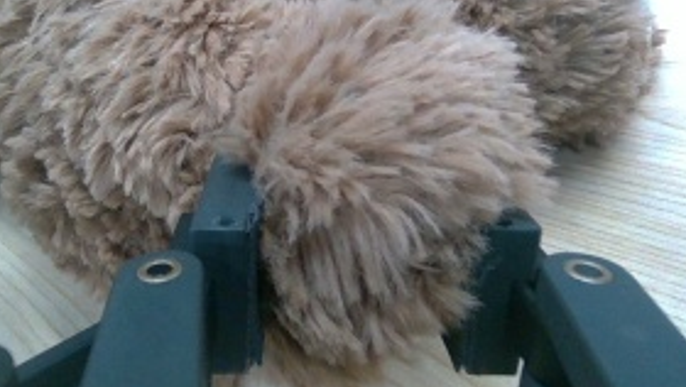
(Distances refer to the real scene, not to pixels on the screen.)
The direct distance between the spot at (498, 255) and the spot at (109, 214) works out to 72mm.
In the real scene, the spot at (64, 35) and the spot at (297, 52) are separated by 56mm, point to point.
A string stretched from the spot at (601, 28) to the spot at (25, 42) would measure 154mm.
Looking through the camera, the spot at (601, 28) is about 156mm away.
